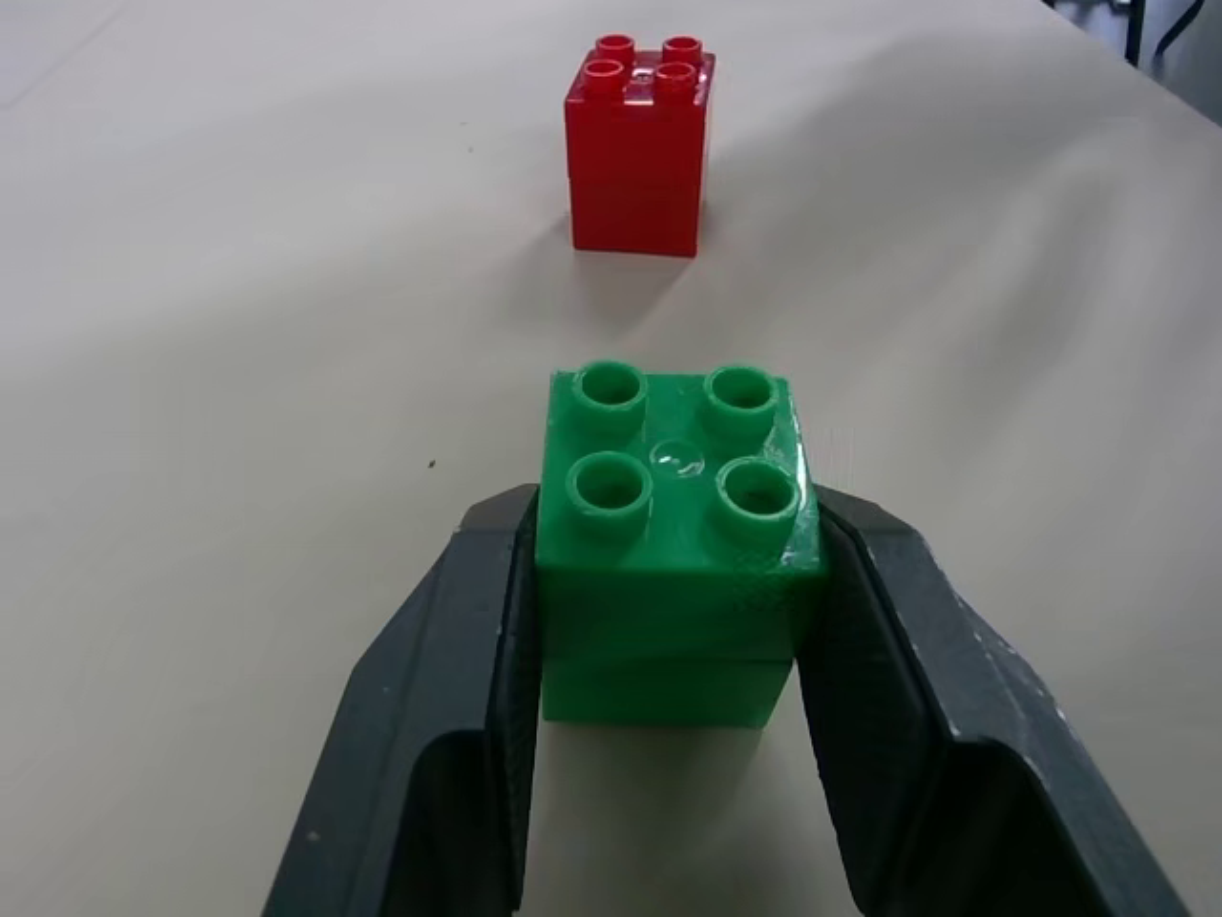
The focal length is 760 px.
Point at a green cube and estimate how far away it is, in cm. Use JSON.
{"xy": [673, 556], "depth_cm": 7.8}
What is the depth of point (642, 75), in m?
0.177
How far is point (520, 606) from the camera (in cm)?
7.1
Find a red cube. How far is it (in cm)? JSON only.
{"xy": [642, 148], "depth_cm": 17.1}
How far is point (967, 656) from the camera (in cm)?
6.3
